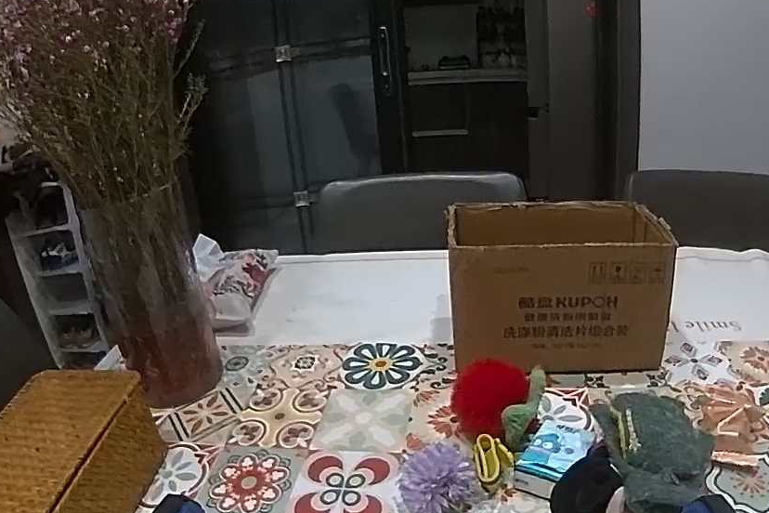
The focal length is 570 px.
(1) Should the camera swing left or right to bring the black soft toy at (586, 508) toward the centre of the view?
Solution: right
(2) Suppose the black soft toy at (586, 508) and a cup placed at the exact middle of the image trade positions. Which way does the cup travel, right or left?
Solution: right
(3) Pushed sideways the short way to the frame's border, which border does the cardboard box at (566, 286) hit, left or right?
Solution: right
